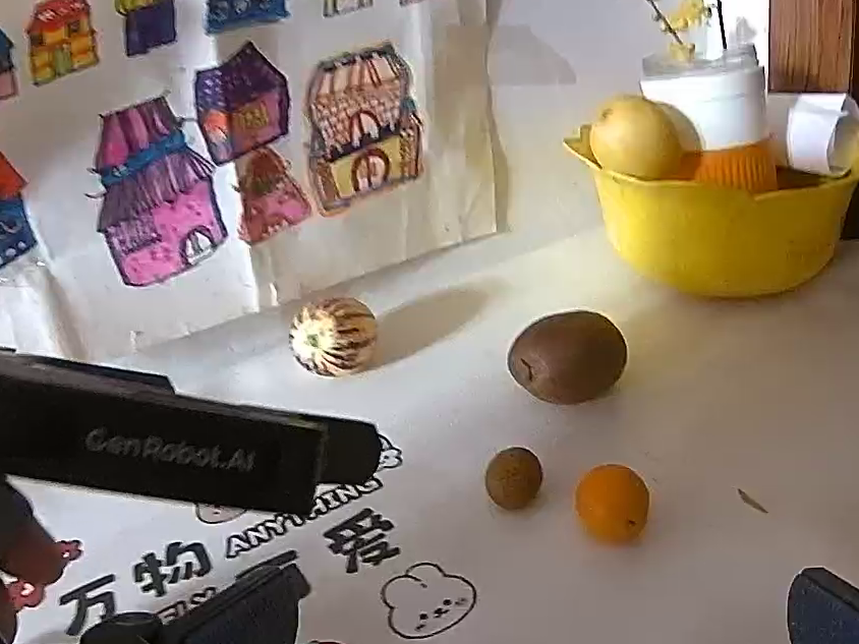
If the striped round fruit near (333, 336) and the large kiwi near (567, 358) were both pushed leftward across the camera's view, which of the large kiwi near (567, 358) or the striped round fruit near (333, 336) would be in the lead?
the striped round fruit
After a 90-degree counterclockwise rotation of the image, is the large kiwi near (567, 358) positioned above or below the striped round fruit near (333, 336)?
above
If the robot collected items in top-down order as shown in the photo, which of the striped round fruit near (333, 336) or the small brown fruit near (514, 477) would be collected later?
the small brown fruit
